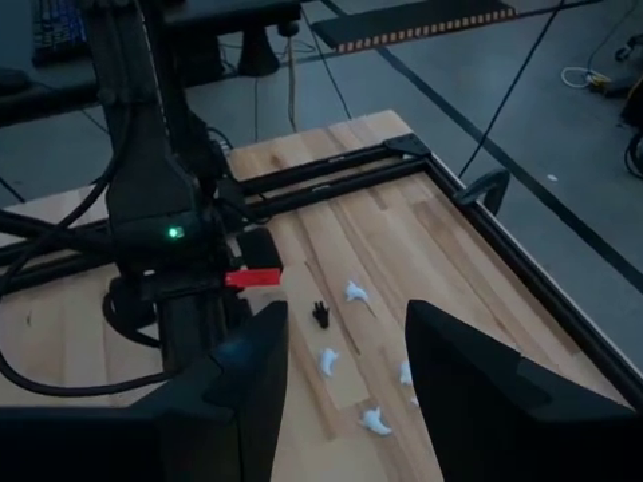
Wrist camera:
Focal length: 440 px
[request] I'd like the distance from the camera to pixel column 540, row 147. Use feet.
[reply] 7.2
[request] How far does the camera sit from pixel column 351, row 48, in feet?
[reply] 9.4
[request] Given pixel column 559, row 206 and pixel column 18, row 327, return the one closer to the camera.
[reply] pixel column 18, row 327
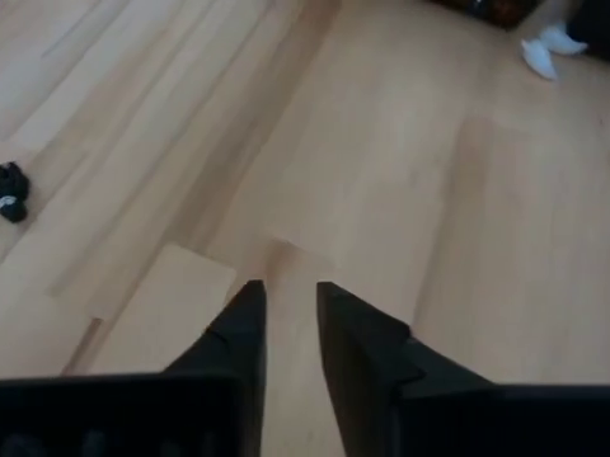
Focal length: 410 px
[request] I'd like the distance from the camera to pixel column 261, row 222. Use feet.
[reply] 0.8
[request] How far does the camera sit from pixel column 306, row 185, in feet?
[reply] 0.8
[request] Given pixel column 511, row 319 and pixel column 345, row 413, return the one closer to the camera.
[reply] pixel column 345, row 413
